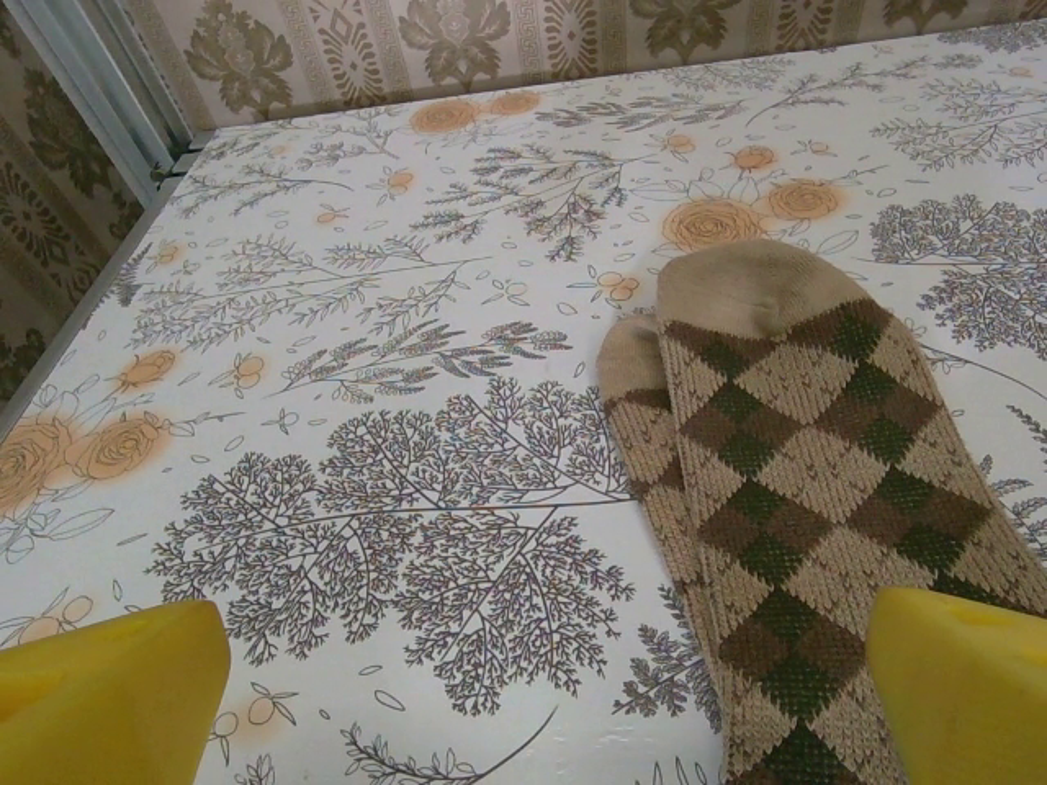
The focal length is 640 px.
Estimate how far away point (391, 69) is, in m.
0.41
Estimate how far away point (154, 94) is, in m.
0.41
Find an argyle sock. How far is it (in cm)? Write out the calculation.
Position in the image: (835, 483)
Edges: (666, 555), (974, 466)
Apparent span = √((974 − 666)² + (555 − 466)²) = 321 px
Physical span ≈ 8.5 cm
Distance from the camera = focal length × physical span ÷ apparent span = 640 × 8.5 ÷ 321 = 16.9 cm
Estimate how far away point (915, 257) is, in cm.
23.4
